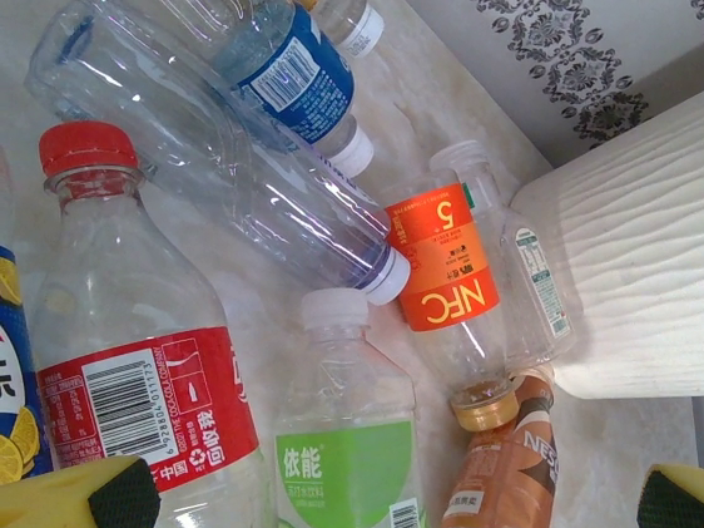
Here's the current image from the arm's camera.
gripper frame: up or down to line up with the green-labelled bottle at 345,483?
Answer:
down
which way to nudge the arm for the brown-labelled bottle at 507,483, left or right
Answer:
right
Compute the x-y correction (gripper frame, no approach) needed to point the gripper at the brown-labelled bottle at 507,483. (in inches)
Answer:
2.4 inches to the right, then 5.4 inches down
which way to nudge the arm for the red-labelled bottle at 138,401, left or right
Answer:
left
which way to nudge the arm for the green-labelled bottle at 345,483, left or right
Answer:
left
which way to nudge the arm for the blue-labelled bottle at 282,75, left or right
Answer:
left
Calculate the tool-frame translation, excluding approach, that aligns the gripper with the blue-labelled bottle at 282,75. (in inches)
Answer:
2.1 inches to the left, then 2.7 inches up
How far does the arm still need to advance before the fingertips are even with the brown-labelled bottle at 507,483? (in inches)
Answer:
5.2 inches
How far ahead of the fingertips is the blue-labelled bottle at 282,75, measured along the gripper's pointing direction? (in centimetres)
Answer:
17.7 centimetres
